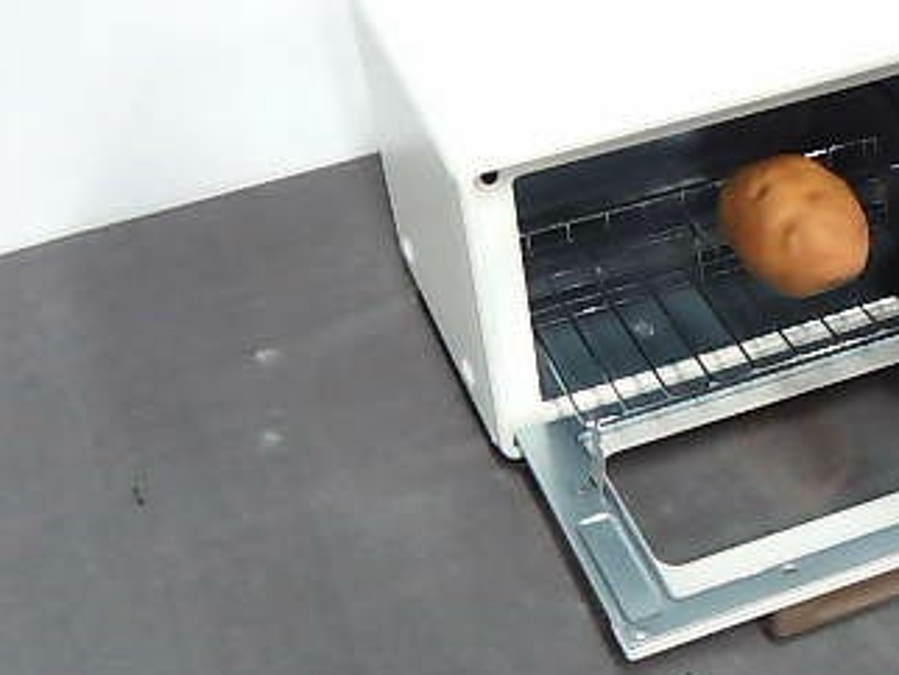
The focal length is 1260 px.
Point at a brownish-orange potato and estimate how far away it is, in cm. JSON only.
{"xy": [791, 218], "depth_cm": 63.3}
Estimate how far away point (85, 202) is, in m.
0.860
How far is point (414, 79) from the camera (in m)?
0.580
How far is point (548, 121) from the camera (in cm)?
54.3
